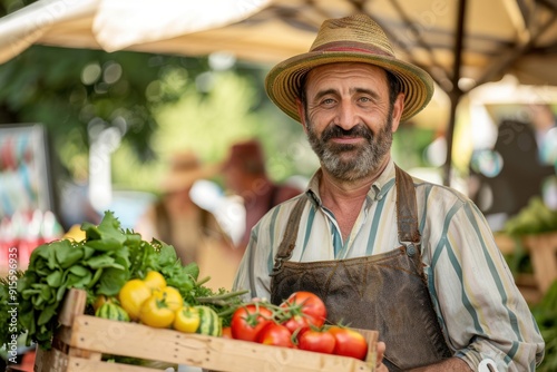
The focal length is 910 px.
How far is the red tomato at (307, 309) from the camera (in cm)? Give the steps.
Opposite edges: (283, 301), (324, 323)
True size ≈ 14.0 cm
Size in the image = √((324 − 283)² + (323 − 301)²) = 47 px
Distance from the camera = focal length × true size / size in the image = 910 × 14.0 / 47 = 271.1 cm
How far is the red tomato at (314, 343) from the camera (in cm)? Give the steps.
Opposite edges: (298, 338), (335, 343)
True size ≈ 10.8 cm
Size in the image = √((335 − 298)² + (343 − 338)²) = 37 px
Distance from the camera = focal length × true size / size in the image = 910 × 10.8 / 37 = 265.6 cm
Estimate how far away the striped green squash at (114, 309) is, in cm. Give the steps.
Opposite edges: (95, 312), (129, 318)
True size ≈ 10.0 cm
Size in the image = √((129 − 95)² + (318 − 312)²) = 35 px
Distance from the camera = focal length × true size / size in the image = 910 × 10.0 / 35 = 260.0 cm
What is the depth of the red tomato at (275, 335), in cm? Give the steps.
Opposite edges: (257, 339), (291, 339)
True size ≈ 9.9 cm
Size in the image = 291 − 257 = 34 px
Distance from the camera = focal length × true size / size in the image = 910 × 9.9 / 34 = 265.0 cm
